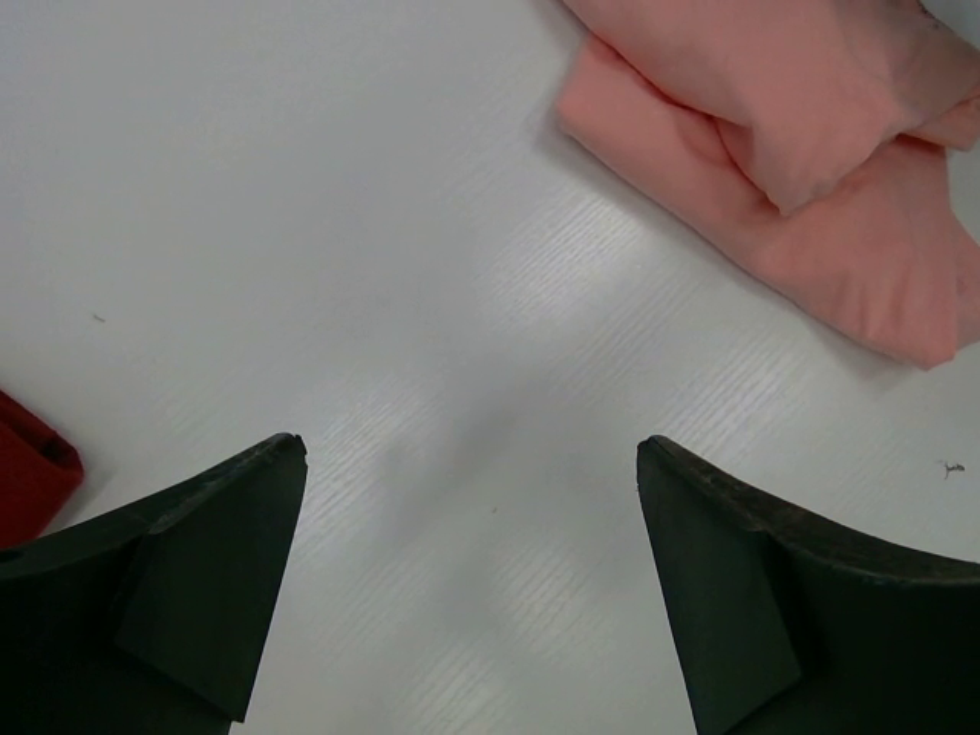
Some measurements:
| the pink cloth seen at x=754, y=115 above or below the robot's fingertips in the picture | above |
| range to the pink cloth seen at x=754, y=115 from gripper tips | 24 centimeters |
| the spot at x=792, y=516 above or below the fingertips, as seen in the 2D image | below |
